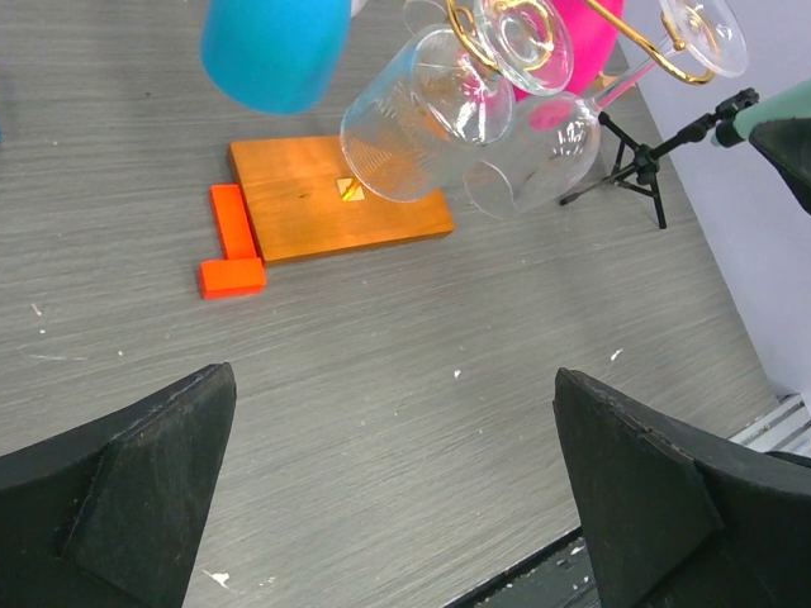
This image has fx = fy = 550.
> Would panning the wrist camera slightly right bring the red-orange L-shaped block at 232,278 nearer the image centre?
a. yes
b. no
b
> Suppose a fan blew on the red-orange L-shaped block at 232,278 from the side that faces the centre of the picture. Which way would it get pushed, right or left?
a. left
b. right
a
